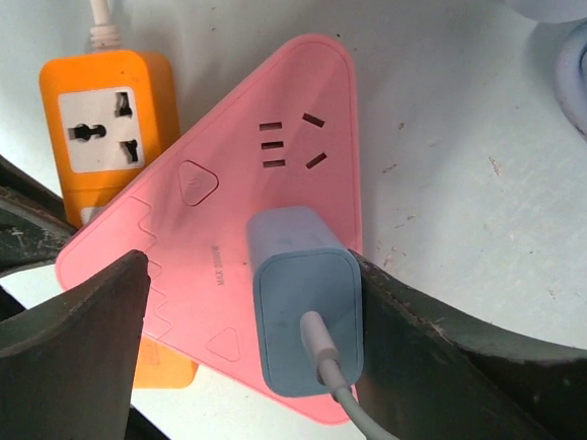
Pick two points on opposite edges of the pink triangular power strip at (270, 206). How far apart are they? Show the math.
True size ≈ 12.5 cm
Edge pixels: (191, 358), (349, 57)
Size in pixels = √((349 - 191)² + (358 - 57)²) = 340 px
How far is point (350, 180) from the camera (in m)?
0.15
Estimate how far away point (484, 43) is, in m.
0.15
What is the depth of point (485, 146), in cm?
15.7
